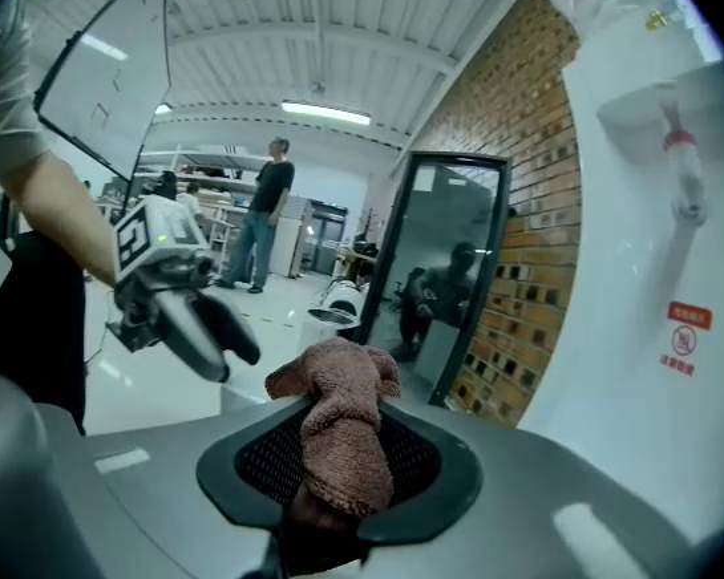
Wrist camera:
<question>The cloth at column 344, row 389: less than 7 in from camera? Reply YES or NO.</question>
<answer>YES</answer>
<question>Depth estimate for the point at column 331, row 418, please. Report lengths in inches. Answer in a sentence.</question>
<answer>Relative to the camera, the point at column 331, row 418 sits at a depth of 2.7 in.</answer>
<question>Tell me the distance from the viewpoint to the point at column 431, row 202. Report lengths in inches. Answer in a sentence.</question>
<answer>The camera sees the point at column 431, row 202 at a depth of 27.0 in.</answer>
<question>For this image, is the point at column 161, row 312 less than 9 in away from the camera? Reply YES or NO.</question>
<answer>YES</answer>
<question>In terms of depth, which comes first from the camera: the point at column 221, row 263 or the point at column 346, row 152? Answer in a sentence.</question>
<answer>Looking at the point at column 221, row 263 and the point at column 346, row 152, the camera sits closer to the point at column 221, row 263.</answer>
